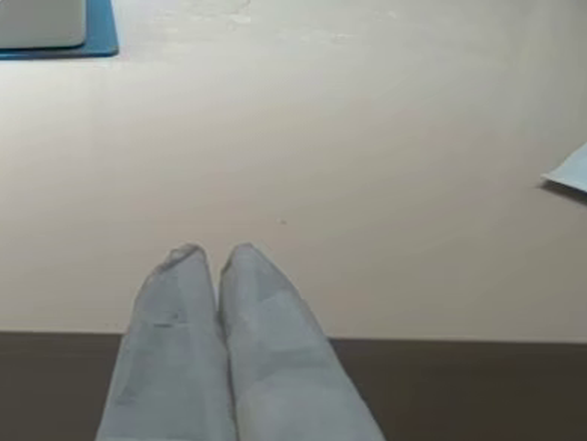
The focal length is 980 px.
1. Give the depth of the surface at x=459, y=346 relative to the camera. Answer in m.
0.461 meters.
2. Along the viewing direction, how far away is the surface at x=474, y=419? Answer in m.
0.487 meters.
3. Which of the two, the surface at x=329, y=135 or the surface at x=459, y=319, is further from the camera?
The surface at x=329, y=135.
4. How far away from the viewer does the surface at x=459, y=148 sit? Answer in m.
0.615 meters.
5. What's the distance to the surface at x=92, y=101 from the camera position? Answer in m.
0.624 meters.
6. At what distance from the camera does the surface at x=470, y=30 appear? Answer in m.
0.774 meters.
